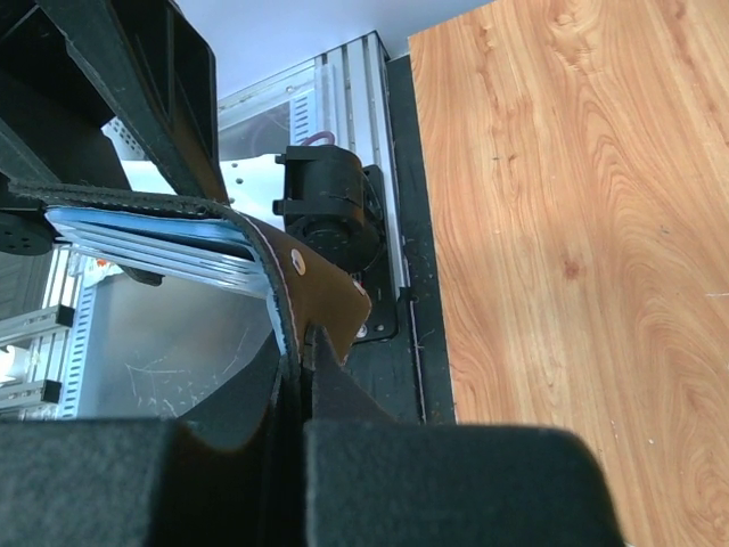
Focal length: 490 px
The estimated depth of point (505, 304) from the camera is 44.7cm.
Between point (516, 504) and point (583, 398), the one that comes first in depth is point (516, 504).
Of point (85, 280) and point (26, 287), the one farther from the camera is point (26, 287).
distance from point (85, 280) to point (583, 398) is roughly 66.8cm
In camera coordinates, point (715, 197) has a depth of 41.1cm.
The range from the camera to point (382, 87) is 60.6cm.
